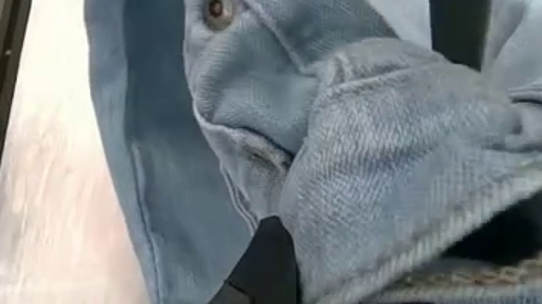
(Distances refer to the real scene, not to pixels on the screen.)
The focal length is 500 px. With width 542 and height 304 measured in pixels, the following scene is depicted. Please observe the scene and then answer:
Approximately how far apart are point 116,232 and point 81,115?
88mm

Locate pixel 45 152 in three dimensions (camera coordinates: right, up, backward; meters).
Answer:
(-0.148, 0.000, -0.317)

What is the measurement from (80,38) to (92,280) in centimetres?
17.6

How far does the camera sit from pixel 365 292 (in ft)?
0.23

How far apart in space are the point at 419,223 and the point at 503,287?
1.8cm

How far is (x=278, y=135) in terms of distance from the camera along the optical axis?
0.11 m

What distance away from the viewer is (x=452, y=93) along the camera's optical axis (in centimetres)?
9.1

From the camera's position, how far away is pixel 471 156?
82 mm

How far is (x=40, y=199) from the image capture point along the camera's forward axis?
0.997 ft

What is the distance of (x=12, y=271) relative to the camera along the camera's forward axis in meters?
0.28

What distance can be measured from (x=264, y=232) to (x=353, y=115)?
0.03 meters

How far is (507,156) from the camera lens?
0.271ft

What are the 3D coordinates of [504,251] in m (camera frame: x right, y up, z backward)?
(0.040, -0.017, -0.087)

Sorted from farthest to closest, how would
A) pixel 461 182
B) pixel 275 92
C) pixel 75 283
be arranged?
pixel 75 283
pixel 275 92
pixel 461 182

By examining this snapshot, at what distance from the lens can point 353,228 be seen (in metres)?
0.08

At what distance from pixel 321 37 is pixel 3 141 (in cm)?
28.0

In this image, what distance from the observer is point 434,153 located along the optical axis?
85 millimetres

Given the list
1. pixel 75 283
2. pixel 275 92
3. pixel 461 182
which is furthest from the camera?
pixel 75 283

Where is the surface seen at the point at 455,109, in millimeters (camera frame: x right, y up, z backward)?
(33, 8, -89)

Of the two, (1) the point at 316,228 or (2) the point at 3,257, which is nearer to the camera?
(1) the point at 316,228

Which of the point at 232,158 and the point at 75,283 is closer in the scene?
the point at 232,158

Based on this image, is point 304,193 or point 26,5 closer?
point 304,193
